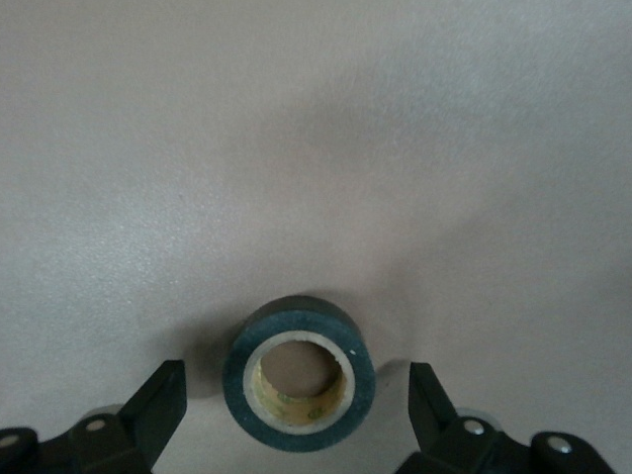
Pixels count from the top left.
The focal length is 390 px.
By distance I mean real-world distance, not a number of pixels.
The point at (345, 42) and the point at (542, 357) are 0.140 m apart.
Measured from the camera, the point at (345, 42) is 0.136 m away.
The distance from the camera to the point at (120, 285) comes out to 0.147 m.
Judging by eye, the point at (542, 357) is 0.151 m from the camera.
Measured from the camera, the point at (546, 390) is 0.153 m away.
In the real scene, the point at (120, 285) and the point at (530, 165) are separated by 0.158 m, point to point.
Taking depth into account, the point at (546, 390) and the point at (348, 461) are 0.084 m apart.
